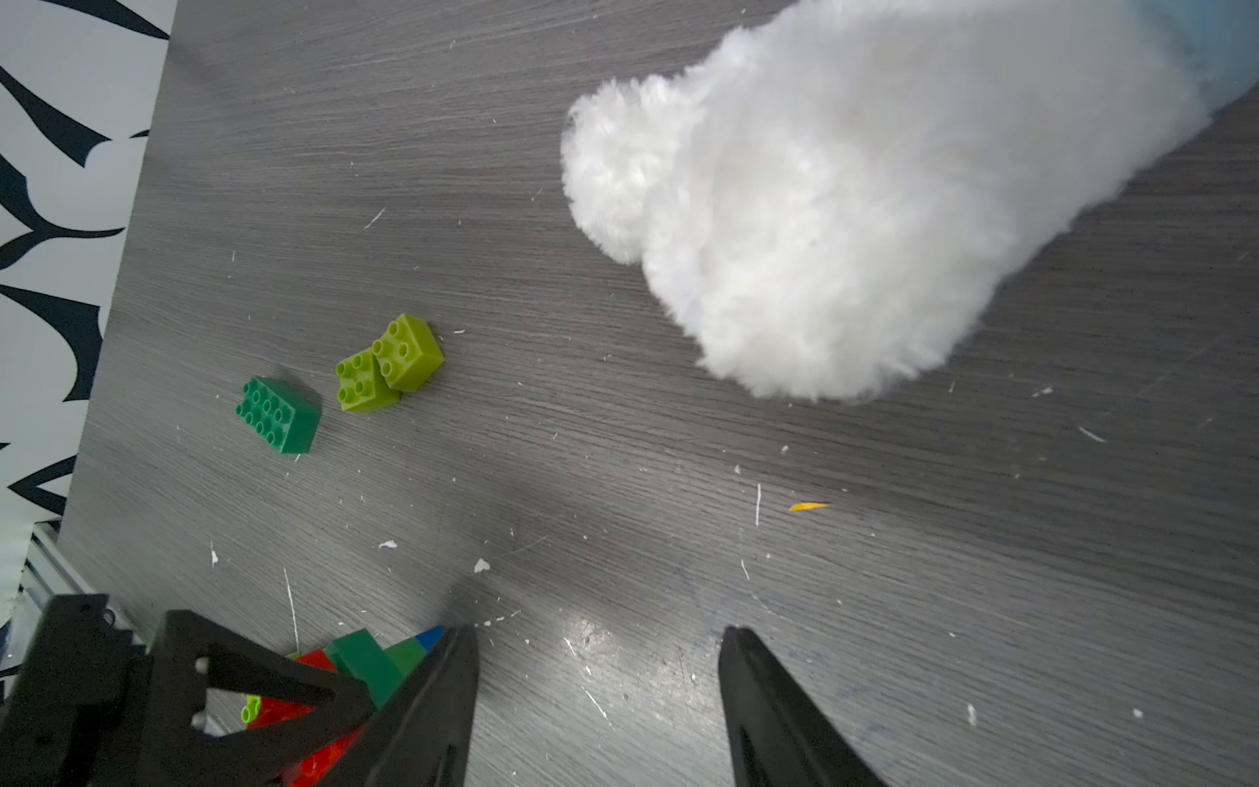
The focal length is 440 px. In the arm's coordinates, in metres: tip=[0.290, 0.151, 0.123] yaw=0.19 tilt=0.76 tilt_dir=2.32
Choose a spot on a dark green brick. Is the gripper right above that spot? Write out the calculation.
Dark green brick: at (279, 414)
Where the gripper would land: (723, 561)
Gap right in the image ≈ -0.305 m
Gap up in the image ≈ 0.071 m
Image right, in the arm's axes = (cos(yaw), sin(yaw)) = (cos(0.19), sin(0.19)) = (0.982, 0.189)
Image up, in the arm's axes = (-sin(yaw), cos(yaw)) = (-0.189, 0.982)
Move = gap right · image right + gap up · image up = -0.305 · (0.982, 0.189) + 0.071 · (-0.189, 0.982) = (-0.313, 0.012) m
Goal = tip + move = (0.290, 0.151) + (-0.313, 0.012) = (-0.023, 0.163) m
Length of the move = √((-0.313)² + 0.012²) = 0.313 m
Lined up (within 0.02 m)? 0.313 ≥ 0.02, so no
